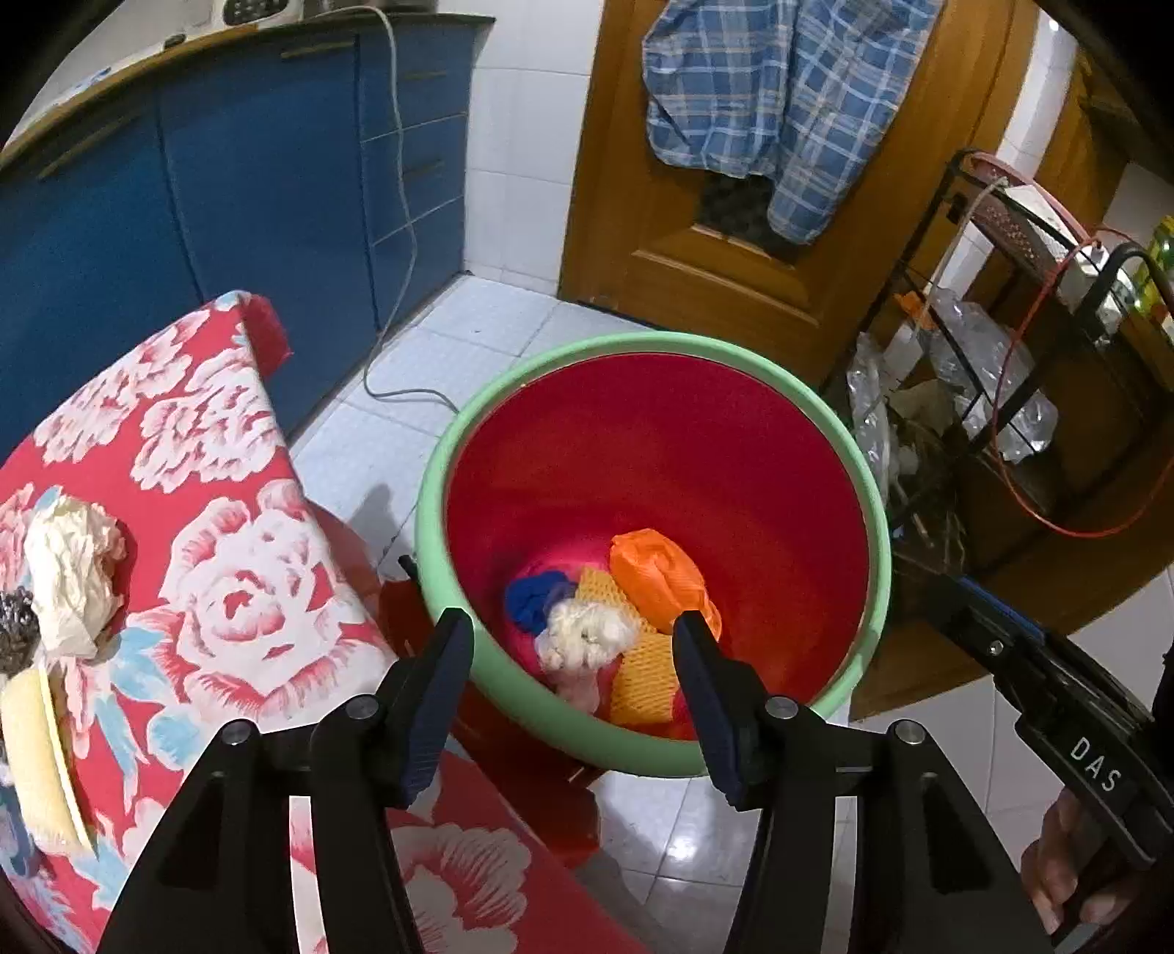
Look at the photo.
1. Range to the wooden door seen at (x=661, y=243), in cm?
About 94.2cm.
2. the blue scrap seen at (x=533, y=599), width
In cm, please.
That'd be about 4.0cm.
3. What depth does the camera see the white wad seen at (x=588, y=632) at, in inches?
Depth: 14.2in.
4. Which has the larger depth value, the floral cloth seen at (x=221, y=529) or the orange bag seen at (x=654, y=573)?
The orange bag is deeper.
